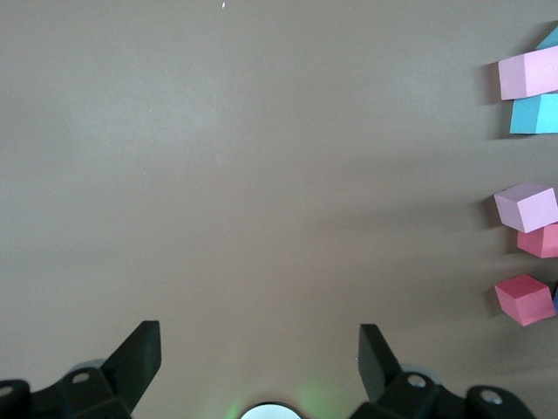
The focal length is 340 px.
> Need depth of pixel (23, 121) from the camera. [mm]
573 mm
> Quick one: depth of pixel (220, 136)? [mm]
581 mm
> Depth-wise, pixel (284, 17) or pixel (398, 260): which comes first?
Pixel (284, 17)
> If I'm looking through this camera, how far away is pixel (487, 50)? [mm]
550 mm
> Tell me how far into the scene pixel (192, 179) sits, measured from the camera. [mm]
598 mm
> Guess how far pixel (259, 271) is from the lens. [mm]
638 mm
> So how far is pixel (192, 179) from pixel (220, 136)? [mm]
90 mm
